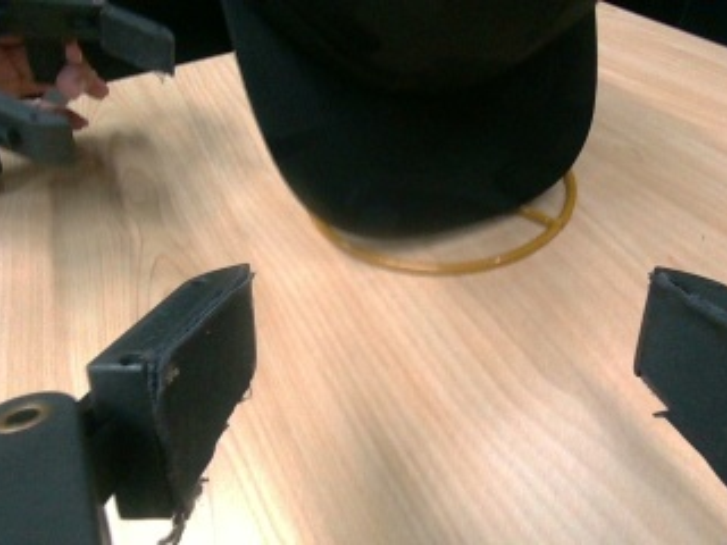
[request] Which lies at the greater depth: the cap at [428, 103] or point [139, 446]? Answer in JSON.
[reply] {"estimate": "cap at [428, 103]"}
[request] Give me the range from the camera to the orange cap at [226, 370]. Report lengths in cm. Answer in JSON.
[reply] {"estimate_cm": null}
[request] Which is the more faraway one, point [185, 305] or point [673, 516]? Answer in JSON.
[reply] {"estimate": "point [673, 516]"}
